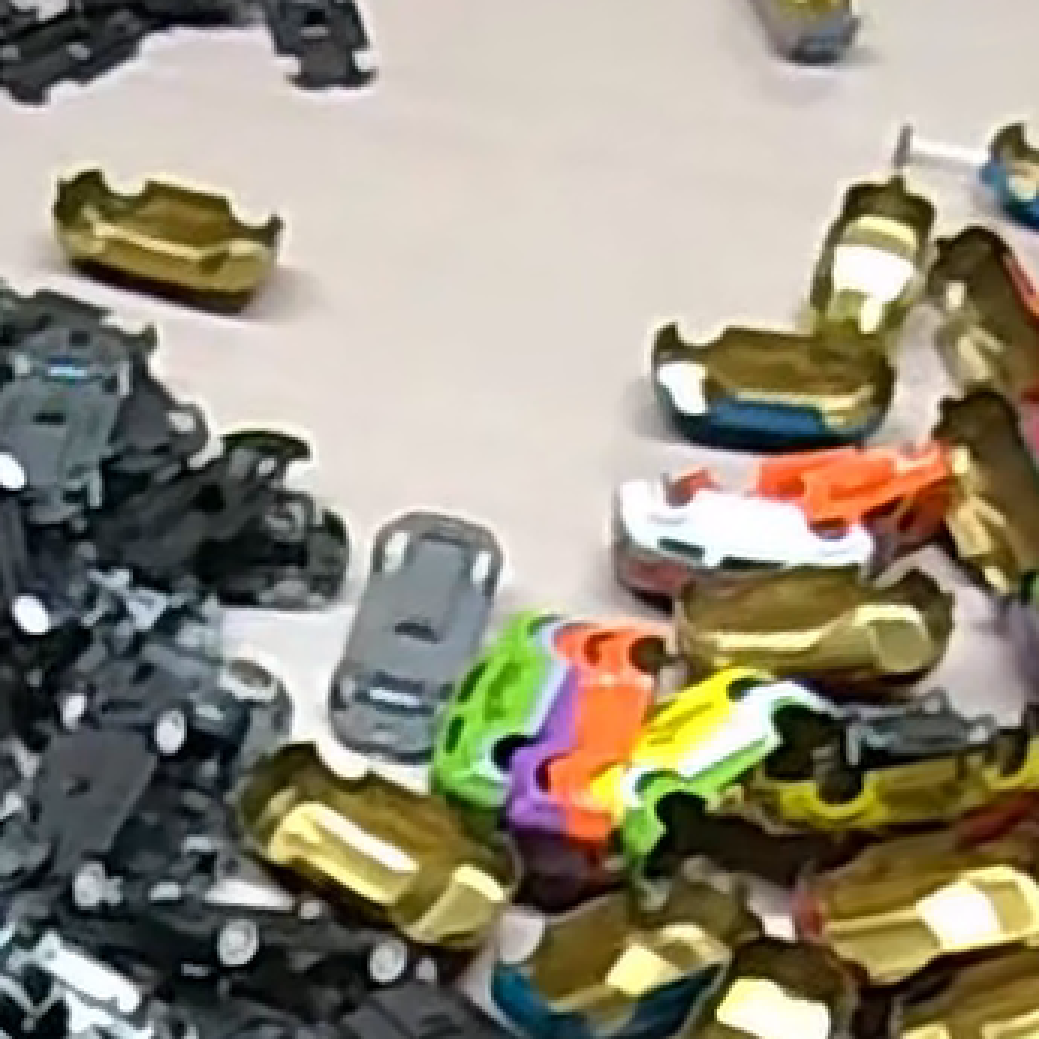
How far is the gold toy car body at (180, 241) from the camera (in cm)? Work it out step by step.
Endpoints: (51, 212), (277, 268)
Actual size ≈ 6.6 cm
Apparent size = sqrt((277 - 51)^2 + (268 - 212)^2) = 233 px
Focal length ≈ 2260 px
Depth = focal length * actual size / apparent size = 2260 * 6.6 / 233 = 64.0 cm
